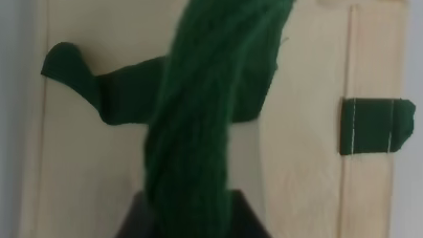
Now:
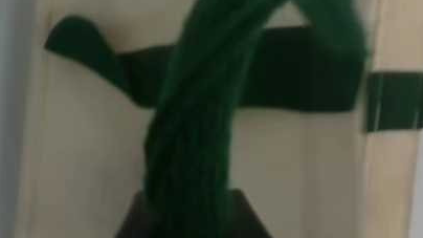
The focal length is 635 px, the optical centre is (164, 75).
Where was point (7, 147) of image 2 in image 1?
[17, 167]
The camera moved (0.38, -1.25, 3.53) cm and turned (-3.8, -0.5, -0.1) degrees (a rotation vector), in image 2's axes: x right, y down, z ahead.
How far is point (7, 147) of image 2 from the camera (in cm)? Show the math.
Same point in image 1: (17, 167)
Lens distortion: small
Corrected for the turn = (17, 167) rotated by (3.8, 0.5, 0.1) degrees = (24, 124)
Disparity in y = 124 - 147 = -23 px
Pixels from centre = 124 - 75 = 49 px
Depth = (focal length * move down - pixels from centre * move ahead) / disparity = (635 * (-1.25) - 49 * 3.53) / (-23) = (-793.75 - 172.97) / (-23) = -966.72 / (-23) = 42.0 cm
